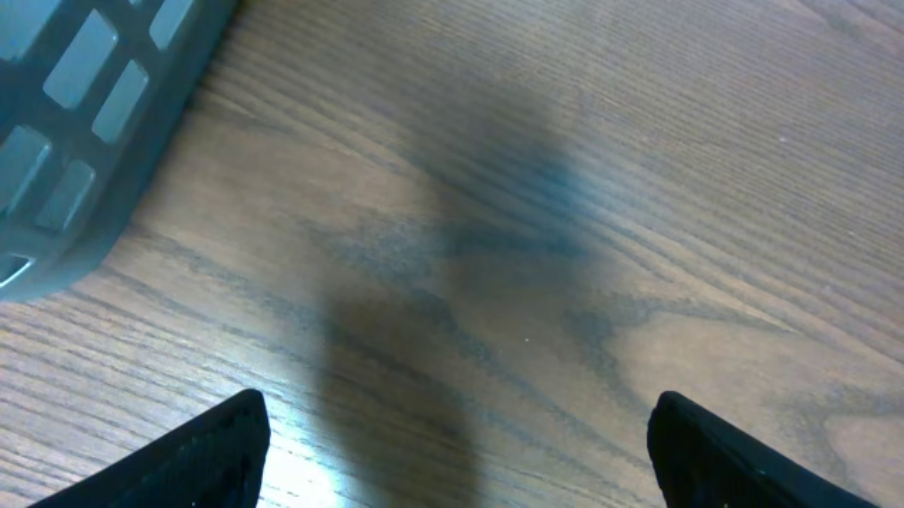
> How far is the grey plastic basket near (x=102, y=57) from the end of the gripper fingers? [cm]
The fingertips are 14.1 cm from the grey plastic basket near (x=102, y=57).
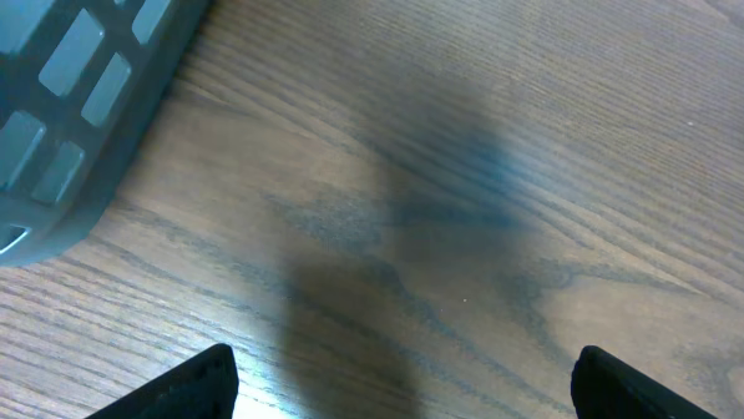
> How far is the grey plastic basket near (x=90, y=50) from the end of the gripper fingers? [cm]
The fingertips are 14.1 cm from the grey plastic basket near (x=90, y=50).
